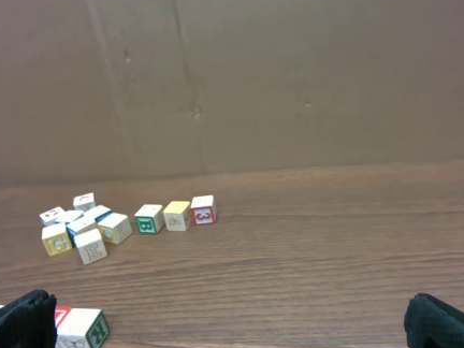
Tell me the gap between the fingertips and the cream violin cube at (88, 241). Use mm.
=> About 393 millimetres.
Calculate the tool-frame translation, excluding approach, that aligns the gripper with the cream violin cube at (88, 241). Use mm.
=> Left by 192 millimetres, down by 178 millimetres.
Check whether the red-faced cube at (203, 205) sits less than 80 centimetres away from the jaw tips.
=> Yes.
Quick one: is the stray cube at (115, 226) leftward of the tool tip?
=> Yes.
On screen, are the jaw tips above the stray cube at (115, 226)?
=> No.
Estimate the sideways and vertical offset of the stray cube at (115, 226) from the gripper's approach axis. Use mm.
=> Left by 169 millimetres, down by 176 millimetres.
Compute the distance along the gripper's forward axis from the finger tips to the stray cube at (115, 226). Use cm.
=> About 32.8 centimetres.
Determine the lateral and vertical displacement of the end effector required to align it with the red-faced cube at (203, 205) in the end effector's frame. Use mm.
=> Left by 52 millimetres, down by 158 millimetres.
